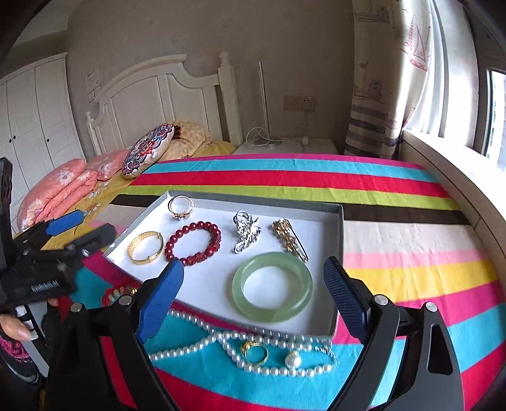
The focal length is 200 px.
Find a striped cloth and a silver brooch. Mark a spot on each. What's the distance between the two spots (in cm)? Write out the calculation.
Striped cloth: at (415, 250), depth: about 19.1 cm
Silver brooch: at (248, 229), depth: about 25.2 cm
Gap across the image: about 22.5 cm
Depth gap = 25.2 - 19.1 = 6.1 cm
Distance = sqrt(gap across the image^2 + depth gap^2) = sqrt(22.5^2 + 6.1^2) = 23.3 cm
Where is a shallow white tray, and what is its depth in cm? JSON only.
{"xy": [317, 223], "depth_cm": 25.8}
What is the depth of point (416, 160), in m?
0.415
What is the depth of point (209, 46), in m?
0.818
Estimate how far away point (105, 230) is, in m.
0.130
